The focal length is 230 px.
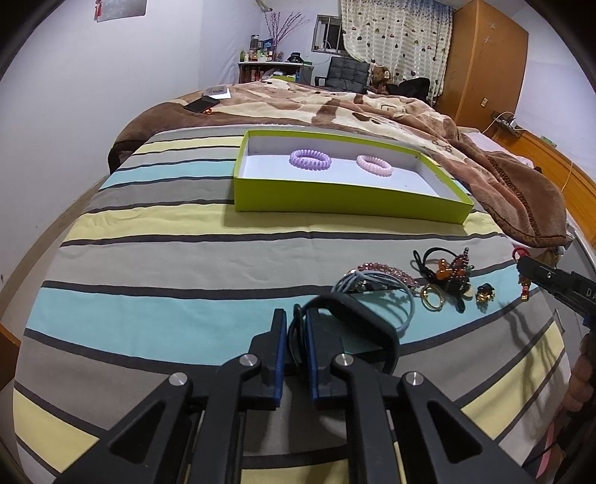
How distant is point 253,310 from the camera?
0.451 ft

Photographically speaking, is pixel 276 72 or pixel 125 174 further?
pixel 276 72

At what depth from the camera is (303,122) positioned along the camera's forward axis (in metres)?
0.645

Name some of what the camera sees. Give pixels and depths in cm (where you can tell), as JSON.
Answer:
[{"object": "pale blue hair tie", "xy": [376, 289]}, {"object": "black wristband", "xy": [358, 317], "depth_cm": 12.0}, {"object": "phone", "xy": [203, 104], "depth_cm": 68.1}, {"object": "pink coil hair tie", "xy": [373, 166]}, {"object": "purple coil hair tie", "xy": [310, 159]}, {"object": "shallow lime-green tray", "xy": [346, 197], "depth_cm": 19.8}]

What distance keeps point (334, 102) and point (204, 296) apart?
1073mm

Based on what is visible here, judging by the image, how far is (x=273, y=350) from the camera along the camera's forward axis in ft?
0.284

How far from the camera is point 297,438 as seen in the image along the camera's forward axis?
0.086 m

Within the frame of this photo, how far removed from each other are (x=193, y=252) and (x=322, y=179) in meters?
0.168

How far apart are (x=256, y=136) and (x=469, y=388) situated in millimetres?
354

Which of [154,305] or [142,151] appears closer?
[154,305]

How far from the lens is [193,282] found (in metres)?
0.145

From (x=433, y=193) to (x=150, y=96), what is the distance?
5.864 ft

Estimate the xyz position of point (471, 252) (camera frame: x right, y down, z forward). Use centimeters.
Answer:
(19.9, -0.4, 20.3)

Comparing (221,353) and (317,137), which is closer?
(221,353)

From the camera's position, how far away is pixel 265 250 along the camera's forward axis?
0.172 meters

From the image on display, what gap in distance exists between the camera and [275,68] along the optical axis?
1.897m

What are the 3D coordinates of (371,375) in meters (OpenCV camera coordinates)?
(0.026, 0.041, 0.068)

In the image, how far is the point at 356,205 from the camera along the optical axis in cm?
20.6
